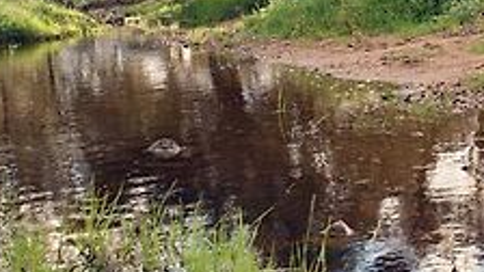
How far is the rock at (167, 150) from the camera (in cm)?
989.1
